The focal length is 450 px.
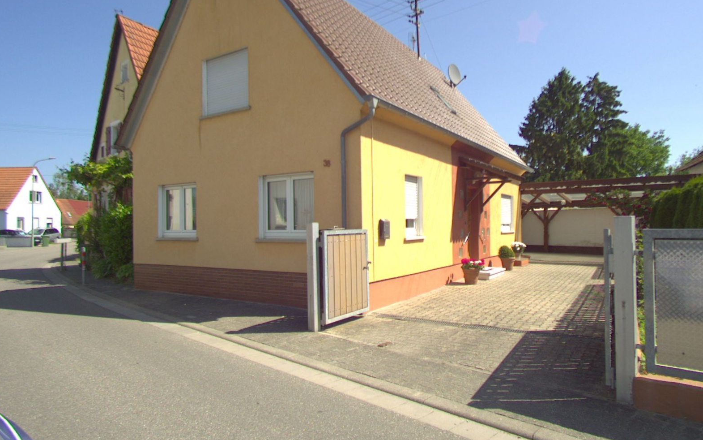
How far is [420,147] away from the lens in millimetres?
9488

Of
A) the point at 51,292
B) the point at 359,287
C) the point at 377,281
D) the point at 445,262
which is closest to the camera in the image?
the point at 359,287

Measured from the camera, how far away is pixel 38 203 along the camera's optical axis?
52.8m

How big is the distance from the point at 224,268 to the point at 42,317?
3332 mm

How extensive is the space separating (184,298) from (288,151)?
437cm

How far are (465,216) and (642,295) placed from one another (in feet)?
26.9

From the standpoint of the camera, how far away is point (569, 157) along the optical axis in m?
47.0

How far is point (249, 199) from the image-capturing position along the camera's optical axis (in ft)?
30.1

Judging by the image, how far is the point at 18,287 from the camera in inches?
521

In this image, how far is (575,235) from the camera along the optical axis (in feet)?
65.9

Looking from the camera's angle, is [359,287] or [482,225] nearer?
[359,287]

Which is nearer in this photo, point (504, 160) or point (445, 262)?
point (445, 262)

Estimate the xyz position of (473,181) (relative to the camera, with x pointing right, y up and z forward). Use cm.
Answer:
(320, 99, 1157)

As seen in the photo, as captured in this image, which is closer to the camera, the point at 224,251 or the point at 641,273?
the point at 641,273

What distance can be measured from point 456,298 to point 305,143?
441 centimetres

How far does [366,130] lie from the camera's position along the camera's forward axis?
7735 mm

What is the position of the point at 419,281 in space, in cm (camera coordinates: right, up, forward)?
(142, -124, 926)

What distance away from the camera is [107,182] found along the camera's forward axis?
53.0 ft

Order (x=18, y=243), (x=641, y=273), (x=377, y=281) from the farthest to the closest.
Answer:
(x=18, y=243) → (x=377, y=281) → (x=641, y=273)

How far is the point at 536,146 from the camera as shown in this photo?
45.5 m

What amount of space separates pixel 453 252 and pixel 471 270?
0.66 metres

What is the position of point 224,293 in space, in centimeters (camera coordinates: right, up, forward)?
(-266, -150, 956)

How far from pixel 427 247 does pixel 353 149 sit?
3.07m
